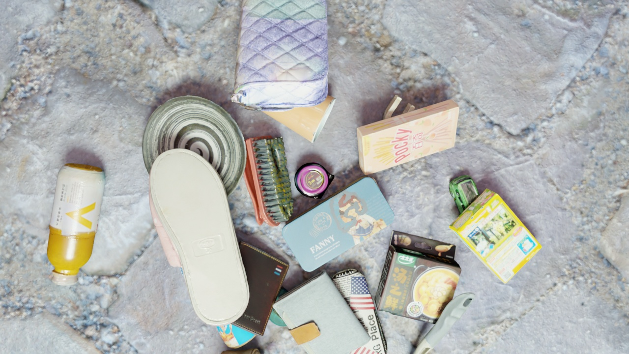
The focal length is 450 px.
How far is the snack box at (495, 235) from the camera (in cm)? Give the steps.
Edges: (468, 206), (525, 264)
Real span ≈ 13.0 cm
Span in the image = √((525 − 468)² + (264 − 206)²) = 81 px
Distance from the camera = focal length × real span ÷ span in the image = 450 × 13.0 ÷ 81 = 72.2 cm
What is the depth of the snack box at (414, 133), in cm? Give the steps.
Edges: (358, 151), (458, 119)
Real span ≈ 16.3 cm
Span in the image = √((458 − 358)² + (151 − 119)²) = 105 px
Distance from the camera = focal length × real span ÷ span in the image = 450 × 16.3 ÷ 105 = 69.9 cm
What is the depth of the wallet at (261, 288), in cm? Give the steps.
Edges: (264, 251), (236, 326)
Real span ≈ 12.5 cm
Span in the image = √((264 − 236)² + (326 − 251)²) = 80 px
Distance from the camera = focal length × real span ÷ span in the image = 450 × 12.5 ÷ 80 = 70.3 cm
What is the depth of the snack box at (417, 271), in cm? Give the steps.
Edges: (428, 238), (408, 318)
Real span ≈ 13.4 cm
Span in the image = √((428 − 408)² + (318 − 238)²) = 82 px
Distance from the camera = focal length × real span ÷ span in the image = 450 × 13.4 ÷ 82 = 73.5 cm
